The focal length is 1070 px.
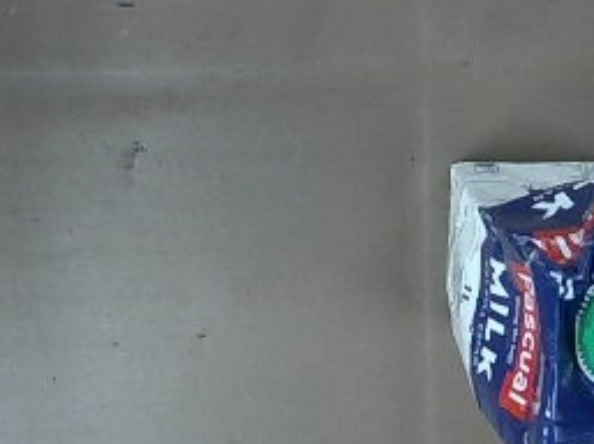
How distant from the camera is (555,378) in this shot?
0.268 metres

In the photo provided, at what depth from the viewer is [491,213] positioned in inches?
12.93

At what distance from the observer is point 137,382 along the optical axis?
1.553 ft

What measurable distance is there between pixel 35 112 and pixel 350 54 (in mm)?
134

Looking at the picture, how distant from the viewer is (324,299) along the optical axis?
46.1 centimetres

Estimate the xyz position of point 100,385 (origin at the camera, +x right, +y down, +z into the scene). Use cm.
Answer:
(-8.6, 7.1, 47.5)

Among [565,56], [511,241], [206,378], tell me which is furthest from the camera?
[206,378]

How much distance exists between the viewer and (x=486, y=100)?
443mm

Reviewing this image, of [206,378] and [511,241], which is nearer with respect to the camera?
[511,241]

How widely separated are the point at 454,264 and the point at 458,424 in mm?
106

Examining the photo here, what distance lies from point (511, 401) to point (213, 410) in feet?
0.647

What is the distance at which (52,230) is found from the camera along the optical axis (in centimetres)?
46.4

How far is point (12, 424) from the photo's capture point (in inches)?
18.91

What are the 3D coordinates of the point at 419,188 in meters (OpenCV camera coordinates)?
(0.052, -0.014, 0.451)

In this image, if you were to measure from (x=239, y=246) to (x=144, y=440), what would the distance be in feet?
0.320

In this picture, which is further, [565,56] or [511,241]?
[565,56]

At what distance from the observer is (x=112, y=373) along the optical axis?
18.64 inches

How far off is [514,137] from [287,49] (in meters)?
0.102

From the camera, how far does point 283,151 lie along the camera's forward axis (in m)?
0.452

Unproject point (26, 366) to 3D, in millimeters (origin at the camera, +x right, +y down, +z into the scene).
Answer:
(-118, 63, 475)

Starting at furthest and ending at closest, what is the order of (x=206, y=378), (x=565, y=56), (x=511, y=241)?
(x=206, y=378), (x=565, y=56), (x=511, y=241)

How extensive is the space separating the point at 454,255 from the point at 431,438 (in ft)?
0.364

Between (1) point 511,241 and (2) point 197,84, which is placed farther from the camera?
(2) point 197,84
